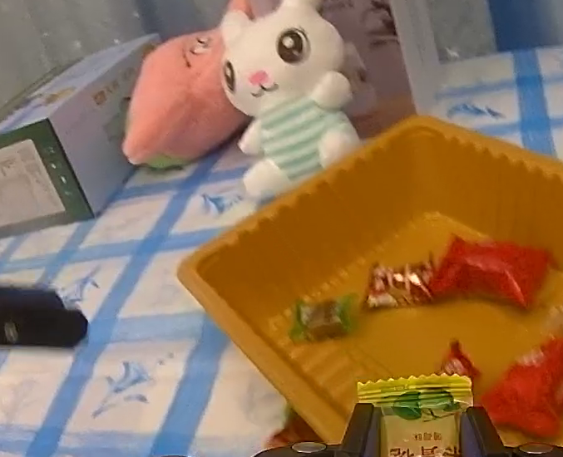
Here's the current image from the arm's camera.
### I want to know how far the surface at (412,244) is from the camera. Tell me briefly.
About 440 millimeters.

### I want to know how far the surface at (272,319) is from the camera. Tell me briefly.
About 424 millimeters.

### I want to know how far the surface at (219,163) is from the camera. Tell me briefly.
About 688 millimeters.

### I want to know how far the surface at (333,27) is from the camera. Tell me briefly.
About 518 millimeters.

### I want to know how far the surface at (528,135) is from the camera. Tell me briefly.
About 513 millimeters.

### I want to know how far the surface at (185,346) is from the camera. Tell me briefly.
About 446 millimeters.

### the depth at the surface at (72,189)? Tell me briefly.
Maybe 669 millimeters.

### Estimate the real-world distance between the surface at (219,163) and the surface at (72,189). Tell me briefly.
approx 168 millimeters

